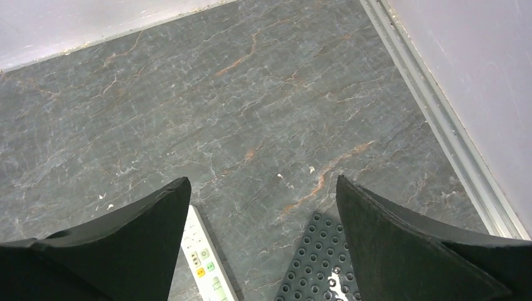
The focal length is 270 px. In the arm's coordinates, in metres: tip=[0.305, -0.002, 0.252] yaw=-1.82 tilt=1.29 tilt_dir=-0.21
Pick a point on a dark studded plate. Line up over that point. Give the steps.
Dark studded plate: pixel (320, 263)
Going straight down, the gripper lands at: (290, 231)
Gap right in the image: about 0.036 m
Gap up in the image: about -0.041 m
Image right, in the arm's axes = (cos(yaw), sin(yaw)) = (cos(-1.82), sin(-1.82)) = (-0.247, -0.969)
Image up, in the arm's axes = (-sin(yaw), cos(yaw)) = (0.969, -0.247)
Move = gap right * image right + gap up * image up = 0.036 * (-0.247, -0.969) + (-0.041) * (0.969, -0.247) = (-0.049, -0.025) m
Goal = tip + move = (0.305, -0.002) + (-0.049, -0.025) = (0.256, -0.027) m
Length of the move = sqrt((-0.049)^2 + (-0.025)^2) = 0.055 m
Already lined up (within 0.02 m)? 0.055 >= 0.02, so no
